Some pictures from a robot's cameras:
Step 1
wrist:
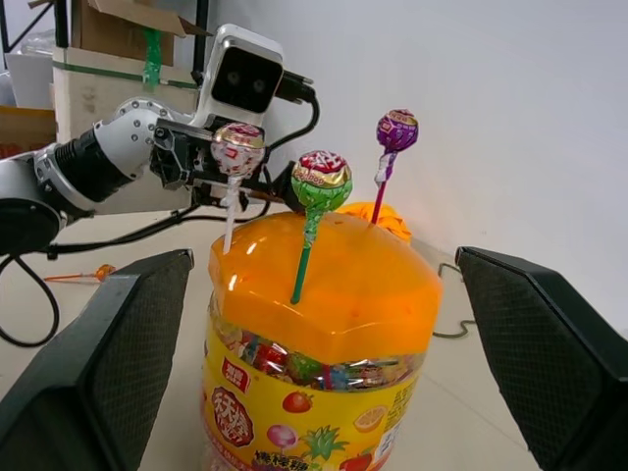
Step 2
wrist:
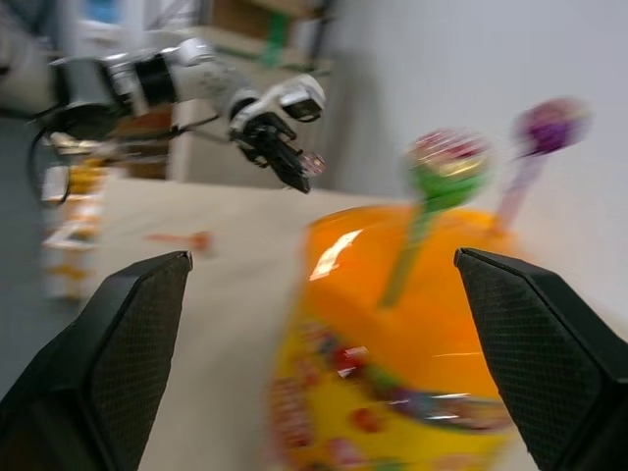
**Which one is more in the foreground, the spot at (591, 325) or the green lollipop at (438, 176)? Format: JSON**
{"value": "spot at (591, 325)"}

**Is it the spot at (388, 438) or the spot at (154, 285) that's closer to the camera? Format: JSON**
{"value": "spot at (154, 285)"}

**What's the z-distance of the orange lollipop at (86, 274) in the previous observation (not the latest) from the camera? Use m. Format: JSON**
{"value_m": 0.526}

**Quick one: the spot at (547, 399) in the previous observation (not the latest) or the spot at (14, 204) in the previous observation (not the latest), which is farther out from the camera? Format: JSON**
{"value": "spot at (14, 204) in the previous observation (not the latest)"}

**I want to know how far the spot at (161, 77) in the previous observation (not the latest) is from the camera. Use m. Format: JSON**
{"value_m": 0.926}

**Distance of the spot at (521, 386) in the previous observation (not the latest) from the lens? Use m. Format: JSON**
{"value_m": 0.073}

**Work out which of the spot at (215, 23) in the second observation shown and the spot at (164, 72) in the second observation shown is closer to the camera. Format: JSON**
{"value": "spot at (164, 72) in the second observation shown"}

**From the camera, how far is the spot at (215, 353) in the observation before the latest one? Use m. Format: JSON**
{"value_m": 0.222}

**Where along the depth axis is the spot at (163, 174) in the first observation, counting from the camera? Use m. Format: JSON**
{"value_m": 0.226}

